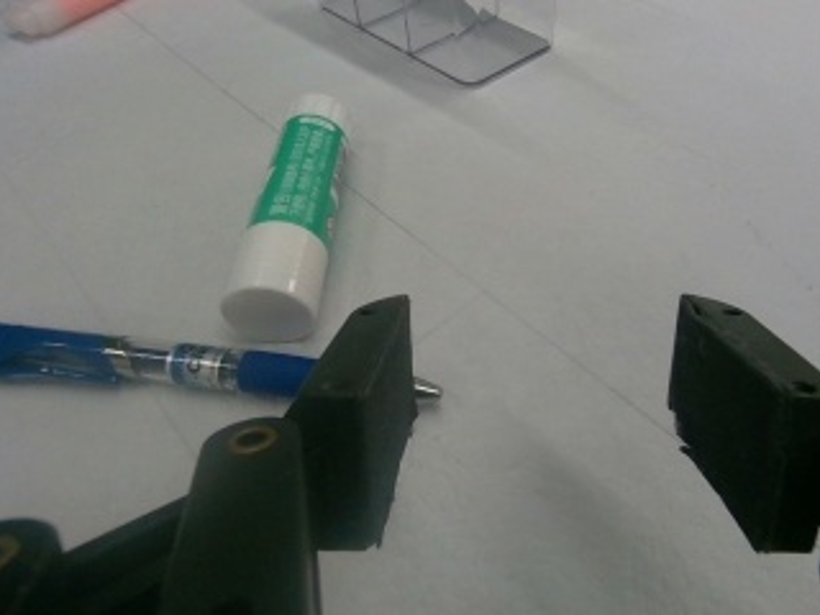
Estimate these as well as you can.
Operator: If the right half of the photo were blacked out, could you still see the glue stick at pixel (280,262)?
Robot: Yes.
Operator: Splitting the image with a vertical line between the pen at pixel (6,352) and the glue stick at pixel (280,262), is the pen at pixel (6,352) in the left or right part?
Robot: Left.
